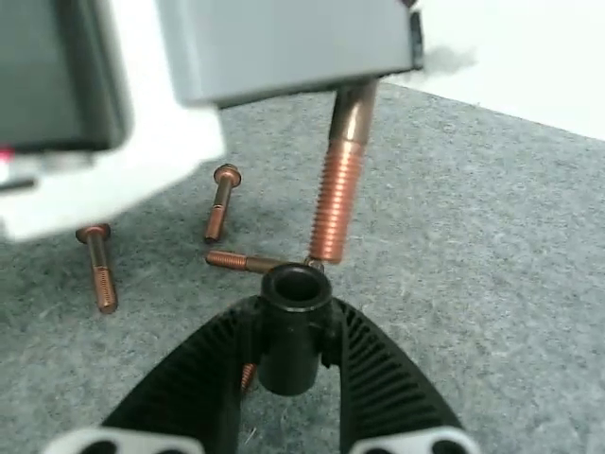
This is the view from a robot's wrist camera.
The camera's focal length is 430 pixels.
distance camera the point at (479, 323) Around 23.2 cm.
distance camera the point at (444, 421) Around 8.0 cm.
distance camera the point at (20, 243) Around 28.3 cm.
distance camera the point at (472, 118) Around 41.3 cm.
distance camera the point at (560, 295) Around 24.7 cm.
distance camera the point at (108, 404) Around 20.0 cm.
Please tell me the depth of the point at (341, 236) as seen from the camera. Somewhere near 10.1 cm.
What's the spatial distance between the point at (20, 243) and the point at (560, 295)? My estimate is 33.9 cm.
